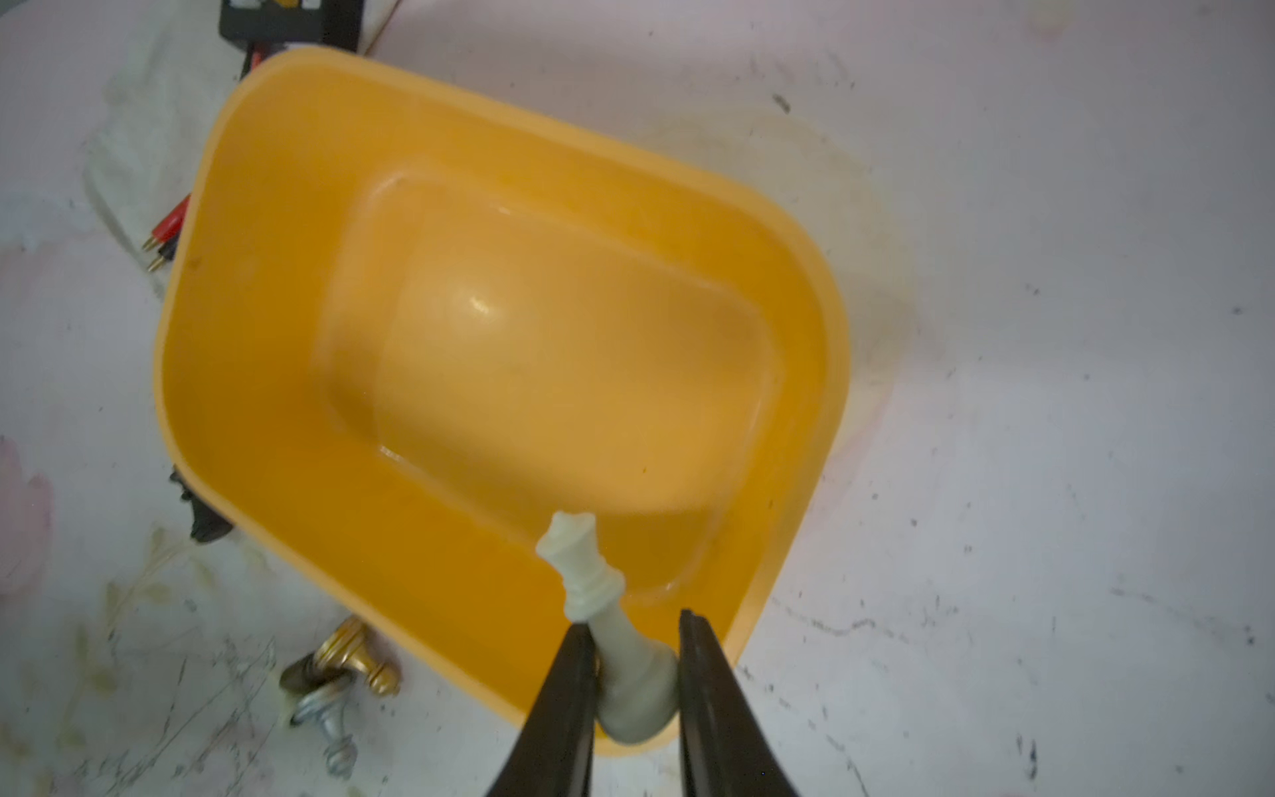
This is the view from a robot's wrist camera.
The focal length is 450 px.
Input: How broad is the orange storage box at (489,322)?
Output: 16.3 centimeters
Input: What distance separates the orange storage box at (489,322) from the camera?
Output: 20.8 centimeters
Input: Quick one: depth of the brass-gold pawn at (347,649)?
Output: 21.6 centimeters
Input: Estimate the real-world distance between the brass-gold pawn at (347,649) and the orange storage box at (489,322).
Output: 16.3 centimeters
